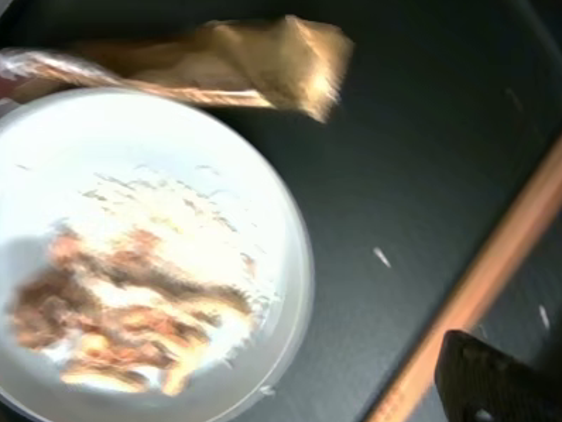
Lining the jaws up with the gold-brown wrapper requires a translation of 0.9 inches right and 1.4 inches up.
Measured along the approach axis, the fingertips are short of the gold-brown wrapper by 5.2 inches.
